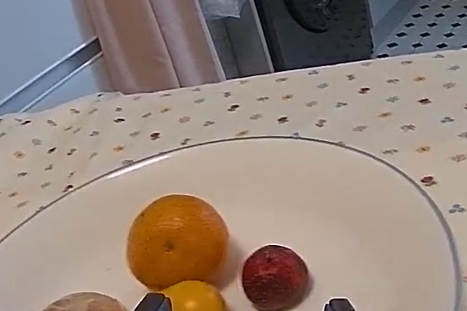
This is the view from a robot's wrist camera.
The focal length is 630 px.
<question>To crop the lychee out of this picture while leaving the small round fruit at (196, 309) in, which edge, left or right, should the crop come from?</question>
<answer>right</answer>
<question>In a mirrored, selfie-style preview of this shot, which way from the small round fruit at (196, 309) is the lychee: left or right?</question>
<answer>left</answer>
